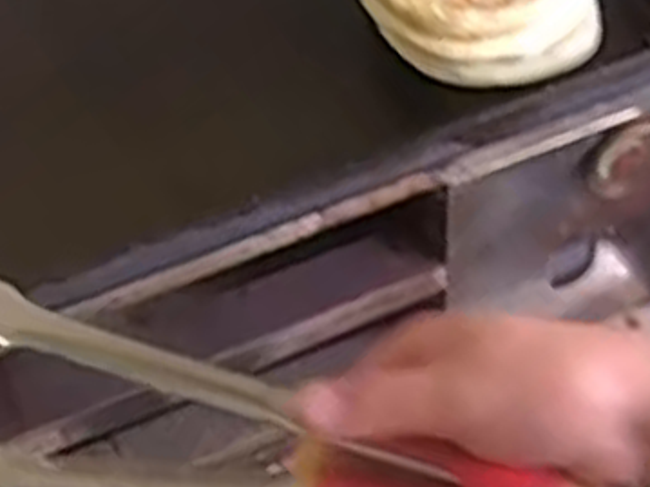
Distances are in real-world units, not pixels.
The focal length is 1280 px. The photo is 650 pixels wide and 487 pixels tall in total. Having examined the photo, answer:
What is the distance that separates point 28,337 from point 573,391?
0.673 ft

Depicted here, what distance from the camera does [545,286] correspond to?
87.4cm

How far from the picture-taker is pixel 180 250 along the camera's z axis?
0.667 m

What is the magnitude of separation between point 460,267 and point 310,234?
125 millimetres

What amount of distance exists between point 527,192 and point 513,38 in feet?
0.314

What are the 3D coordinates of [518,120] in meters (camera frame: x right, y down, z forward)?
(0.110, -0.070, 0.720)

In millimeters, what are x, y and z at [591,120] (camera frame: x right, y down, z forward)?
(156, -72, 740)

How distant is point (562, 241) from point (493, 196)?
0.295 ft

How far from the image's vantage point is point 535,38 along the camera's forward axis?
0.732 meters

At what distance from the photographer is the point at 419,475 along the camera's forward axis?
1.568 feet

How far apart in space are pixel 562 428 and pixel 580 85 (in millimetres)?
322

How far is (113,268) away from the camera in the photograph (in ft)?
2.158

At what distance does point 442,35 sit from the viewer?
732 millimetres

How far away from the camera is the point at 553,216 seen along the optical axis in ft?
2.626

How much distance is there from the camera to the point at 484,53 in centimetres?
73.6

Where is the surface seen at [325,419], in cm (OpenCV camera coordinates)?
(0.0, 6.5, 47.1)

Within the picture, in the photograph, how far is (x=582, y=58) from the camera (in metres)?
0.755

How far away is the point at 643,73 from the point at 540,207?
107 millimetres
